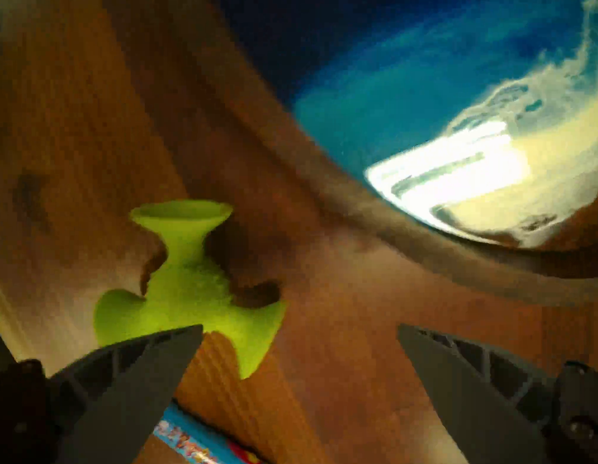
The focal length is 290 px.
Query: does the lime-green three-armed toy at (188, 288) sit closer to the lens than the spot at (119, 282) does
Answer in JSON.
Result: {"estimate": true}
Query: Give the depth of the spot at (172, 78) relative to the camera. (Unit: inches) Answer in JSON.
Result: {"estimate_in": 6.2}
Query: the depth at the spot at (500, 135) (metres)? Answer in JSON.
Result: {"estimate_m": 0.141}
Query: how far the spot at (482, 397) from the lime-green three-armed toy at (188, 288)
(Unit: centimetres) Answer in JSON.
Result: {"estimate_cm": 13.4}
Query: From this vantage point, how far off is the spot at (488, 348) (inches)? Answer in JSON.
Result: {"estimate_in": 2.9}
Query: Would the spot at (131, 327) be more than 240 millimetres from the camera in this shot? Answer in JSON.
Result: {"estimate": false}
